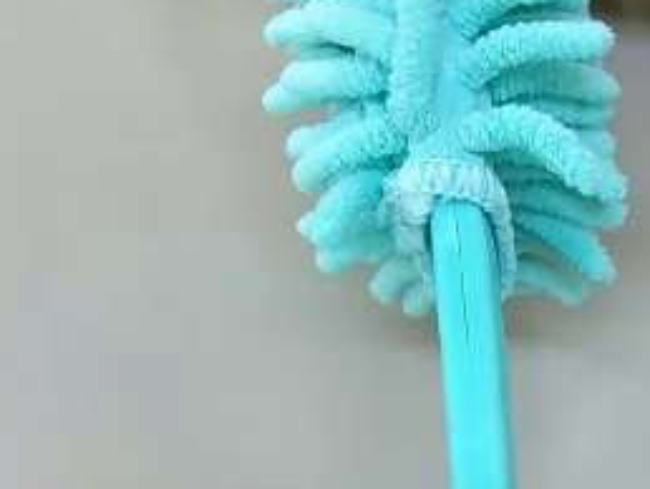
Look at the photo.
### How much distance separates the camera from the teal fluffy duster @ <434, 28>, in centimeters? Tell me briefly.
That's 14.5 centimetres.

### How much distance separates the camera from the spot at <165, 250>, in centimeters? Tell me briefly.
That's 29.4 centimetres.

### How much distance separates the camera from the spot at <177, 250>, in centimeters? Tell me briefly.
That's 29.3 centimetres.

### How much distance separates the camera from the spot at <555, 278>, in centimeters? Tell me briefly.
That's 16.9 centimetres.

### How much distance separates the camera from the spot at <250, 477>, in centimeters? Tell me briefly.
That's 26.2 centimetres.

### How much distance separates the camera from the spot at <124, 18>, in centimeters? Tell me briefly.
That's 33.1 centimetres.

